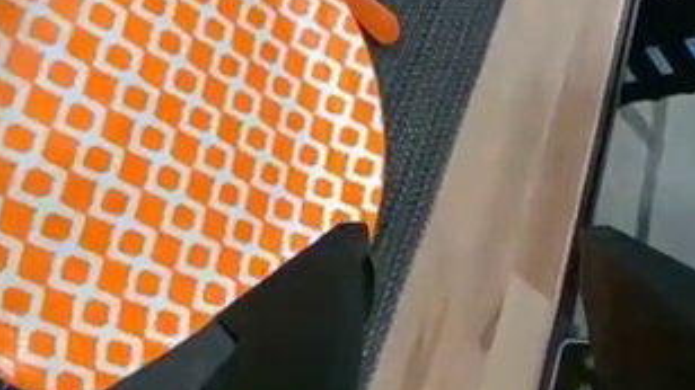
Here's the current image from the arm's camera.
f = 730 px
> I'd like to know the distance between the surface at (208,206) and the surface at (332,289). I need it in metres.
0.234 m
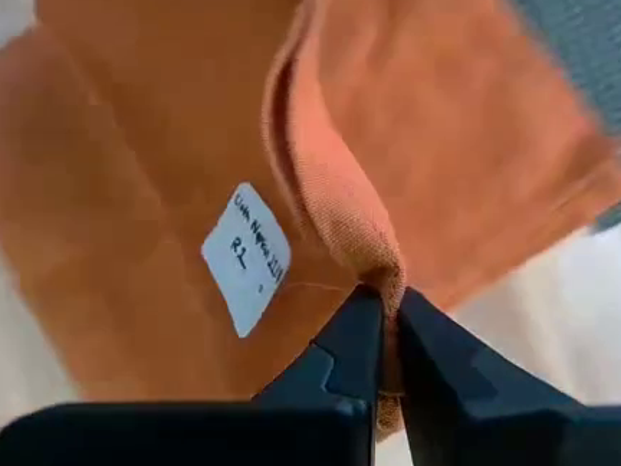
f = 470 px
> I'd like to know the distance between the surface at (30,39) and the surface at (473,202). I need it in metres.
0.225 m
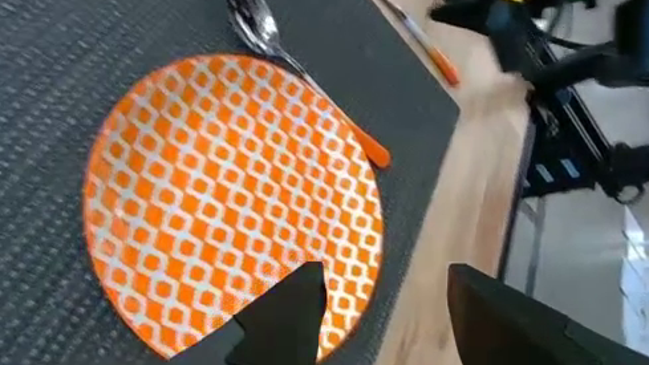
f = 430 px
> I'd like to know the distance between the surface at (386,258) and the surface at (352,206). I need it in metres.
0.071 m
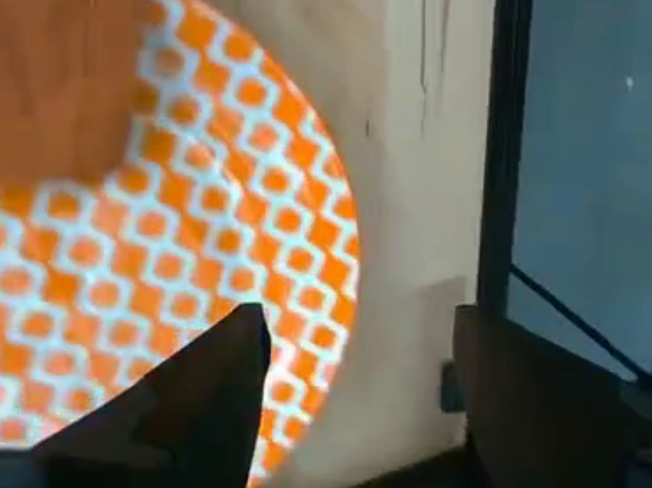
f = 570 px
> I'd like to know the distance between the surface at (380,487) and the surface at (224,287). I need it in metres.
0.157 m
